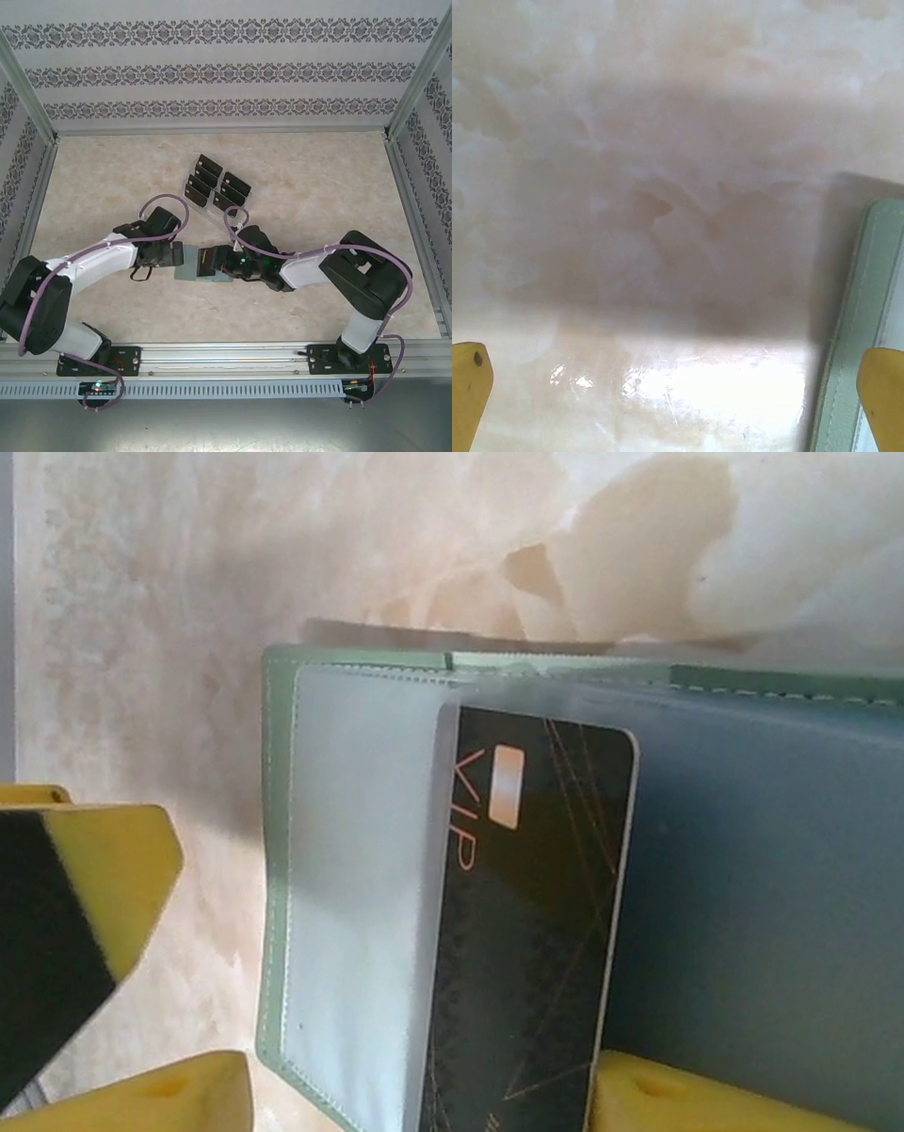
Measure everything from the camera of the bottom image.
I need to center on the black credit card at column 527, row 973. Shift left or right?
Right.
